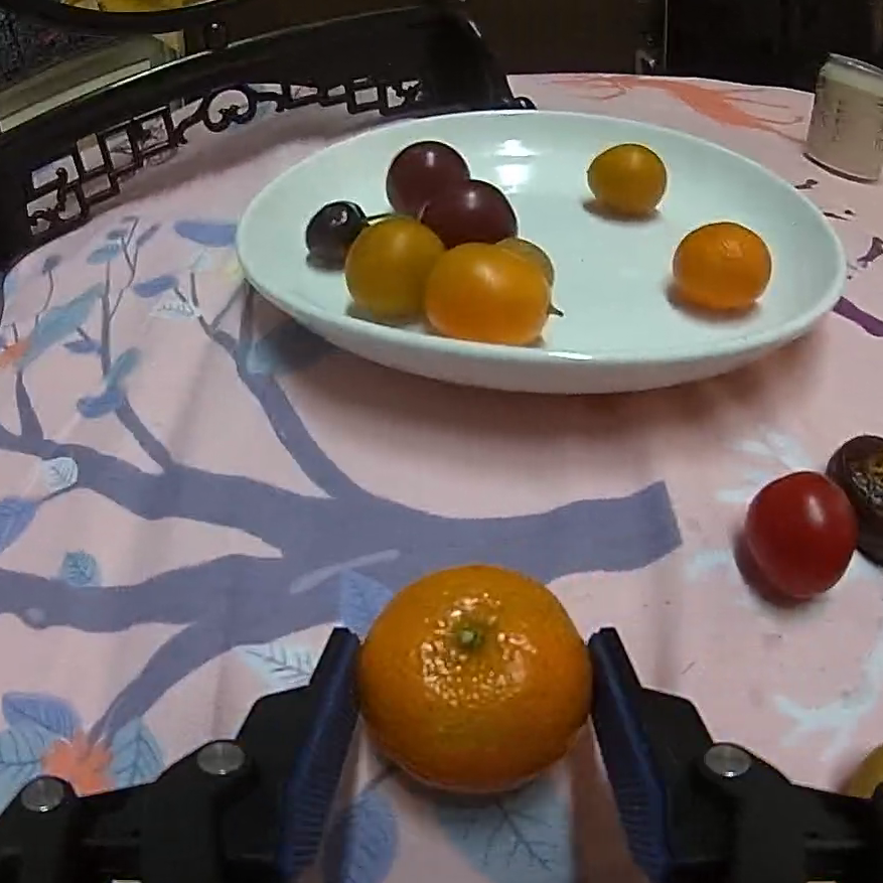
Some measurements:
(1) If the tangerine near column 720, row 265 were exchanged with the orange near column 473, row 660, would the tangerine near column 720, row 265 have to travel leftward in the camera's view?
Solution: Yes.
(2) Which is horizontally closer to the image's left edge, the orange near column 473, row 660 or the tangerine near column 720, row 265?
Solution: The orange.
(3) Which side of centre would the white plate near column 619, row 283 appear on in a copy of this photo wrongly mirrored left-to-right twice, left or right?
Solution: Right.
(4) First claim: the tangerine near column 720, row 265 is not nearer the camera than the orange near column 473, row 660. Second claim: the orange near column 473, row 660 is not nearer the camera than the tangerine near column 720, row 265. Which is mistaken, the second claim or the first claim?
Solution: The second claim.
(5) Viewing this photo on a small screen that starts at the top and scrolls down, which of the tangerine near column 720, row 265 or the orange near column 473, row 660 comes into view first?
Solution: The tangerine.
(6) If a crop mistakenly cut the part of the white plate near column 619, row 283 out of the photo, which half was removed, right or left?
Solution: Right.
